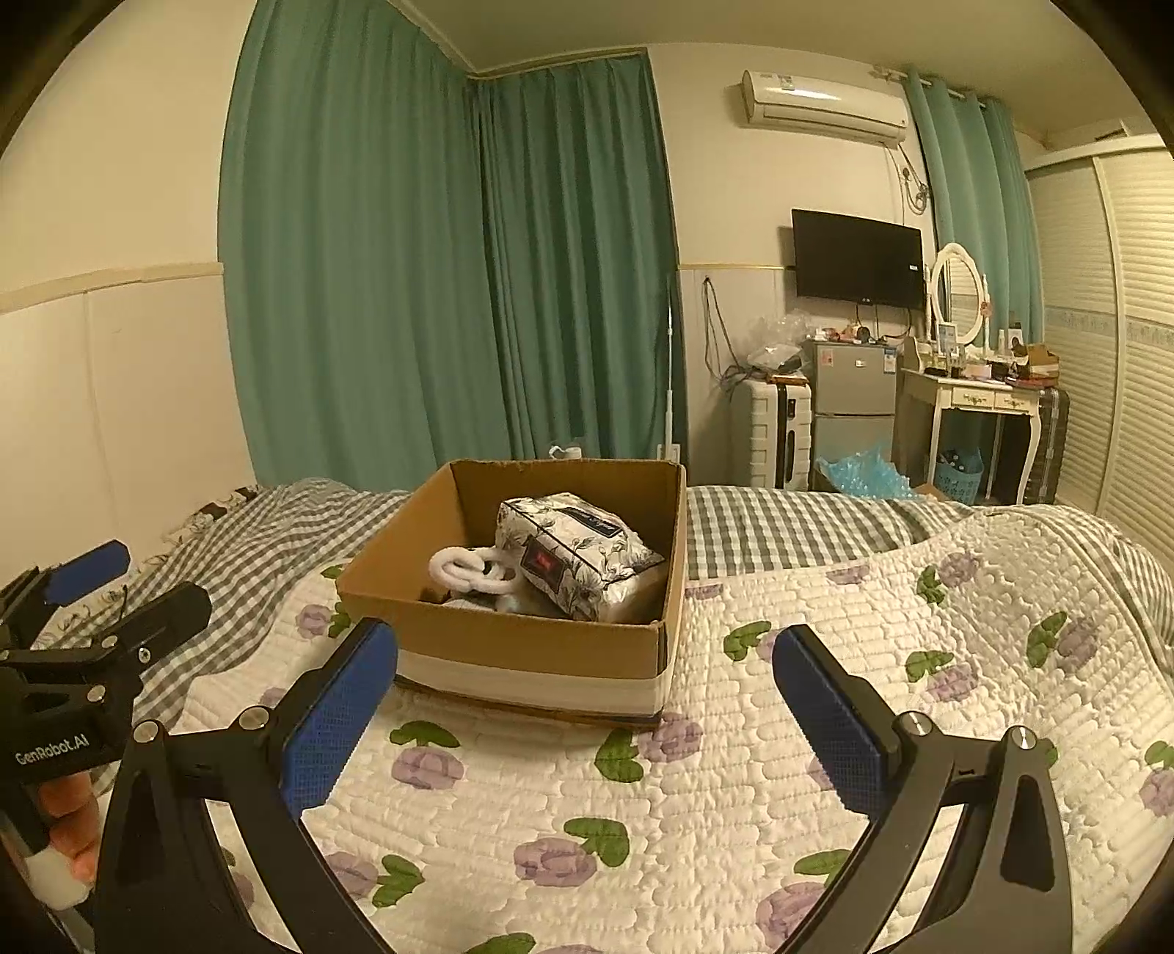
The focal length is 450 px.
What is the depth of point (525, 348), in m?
2.161
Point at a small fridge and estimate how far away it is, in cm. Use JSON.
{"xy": [853, 379], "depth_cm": 156.2}
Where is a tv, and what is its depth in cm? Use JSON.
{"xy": [845, 256], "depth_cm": 163.7}
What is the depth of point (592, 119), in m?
1.695
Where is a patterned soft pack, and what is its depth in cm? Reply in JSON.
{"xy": [577, 551], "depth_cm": 29.2}
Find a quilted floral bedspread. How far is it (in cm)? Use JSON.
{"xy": [470, 829], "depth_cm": 20.7}
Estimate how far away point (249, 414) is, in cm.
72.6
